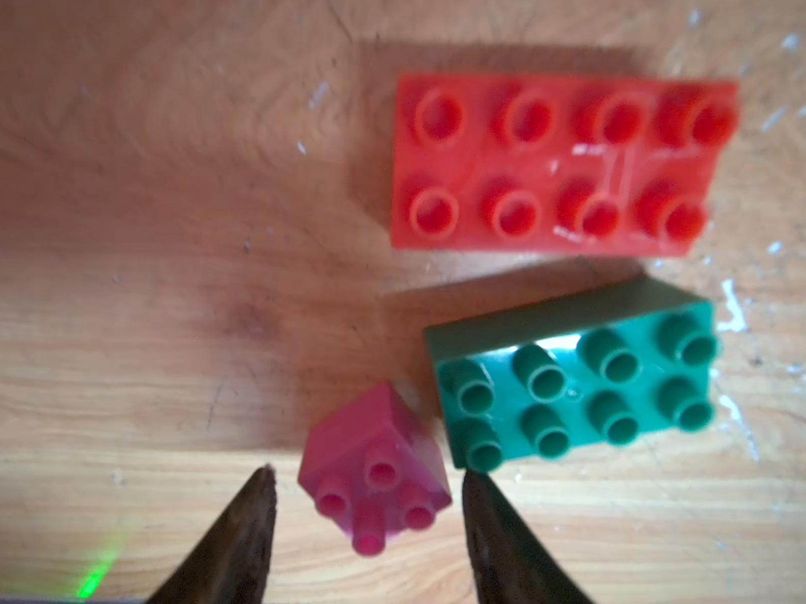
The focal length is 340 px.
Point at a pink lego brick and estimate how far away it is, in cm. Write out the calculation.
Position in the image: (372, 476)
Edges: (318, 511), (431, 437)
Apparent size = √((431 − 318)² + (511 − 437)²) = 135 px
Real size ≈ 3.6 cm
Distance = focal length × real size ÷ apparent size = 340 × 3.6 ÷ 135 = 9.1 cm
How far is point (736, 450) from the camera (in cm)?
10.9
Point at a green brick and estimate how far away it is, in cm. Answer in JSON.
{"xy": [560, 374], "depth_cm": 7.9}
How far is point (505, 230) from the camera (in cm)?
6.9
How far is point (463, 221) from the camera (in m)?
0.072
